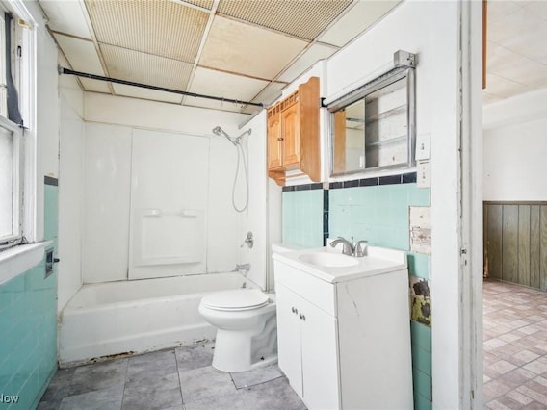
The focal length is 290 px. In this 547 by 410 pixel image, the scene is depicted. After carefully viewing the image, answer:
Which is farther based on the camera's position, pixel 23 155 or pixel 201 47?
pixel 201 47

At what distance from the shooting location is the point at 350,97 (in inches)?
73.7

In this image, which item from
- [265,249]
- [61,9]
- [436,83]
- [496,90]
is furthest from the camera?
[496,90]

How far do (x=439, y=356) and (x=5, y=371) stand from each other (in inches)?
74.1

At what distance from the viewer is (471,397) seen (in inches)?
49.0

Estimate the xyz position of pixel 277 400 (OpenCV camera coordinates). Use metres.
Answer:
(0.03, 1.13, 1.65)

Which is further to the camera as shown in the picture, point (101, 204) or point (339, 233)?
point (101, 204)

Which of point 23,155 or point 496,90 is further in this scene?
point 496,90

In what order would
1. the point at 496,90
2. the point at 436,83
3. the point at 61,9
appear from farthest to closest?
the point at 496,90 > the point at 61,9 > the point at 436,83

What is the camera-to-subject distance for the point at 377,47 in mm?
1664

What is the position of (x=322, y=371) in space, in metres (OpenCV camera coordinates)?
(0.23, 0.80, 1.37)

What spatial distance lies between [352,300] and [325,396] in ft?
1.60

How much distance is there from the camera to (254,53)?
2.02m

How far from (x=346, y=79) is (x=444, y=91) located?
2.52 feet

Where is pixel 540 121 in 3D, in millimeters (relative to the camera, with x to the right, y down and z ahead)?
(3377, -1053, 3603)

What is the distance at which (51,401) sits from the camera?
1.63 m

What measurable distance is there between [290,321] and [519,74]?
332 cm

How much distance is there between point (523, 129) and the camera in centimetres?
380

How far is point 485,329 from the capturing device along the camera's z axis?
2.54 meters

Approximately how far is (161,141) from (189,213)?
800 millimetres

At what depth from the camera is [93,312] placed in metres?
2.07

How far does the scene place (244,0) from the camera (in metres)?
1.50

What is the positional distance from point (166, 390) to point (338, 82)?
2.29 m
